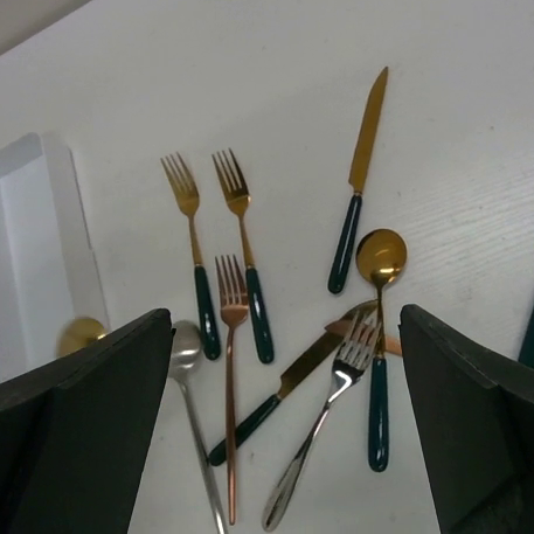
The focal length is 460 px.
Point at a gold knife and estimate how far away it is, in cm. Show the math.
Pixel: (365, 143)
Opposite edges: (335, 293), (379, 75)
Apparent size = √((379 − 335)² + (293 − 75)²) = 222 px
Physical size ≈ 19.1 cm
Depth = focal length × physical size / apparent size = 460 × 19.1 / 222 = 39.6 cm
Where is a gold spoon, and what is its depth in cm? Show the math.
Pixel: (381, 254)
Opposite edges: (381, 229), (381, 471)
Apparent size = 471 − 229 = 242 px
Physical size ≈ 18.4 cm
Depth = focal length × physical size / apparent size = 460 × 18.4 / 242 = 35.0 cm
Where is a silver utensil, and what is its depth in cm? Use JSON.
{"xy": [354, 355], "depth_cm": 36.2}
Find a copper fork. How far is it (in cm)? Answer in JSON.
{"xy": [233, 289], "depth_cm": 40.3}
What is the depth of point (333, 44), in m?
0.412
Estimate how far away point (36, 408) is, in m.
0.075
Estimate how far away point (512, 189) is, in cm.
34.7
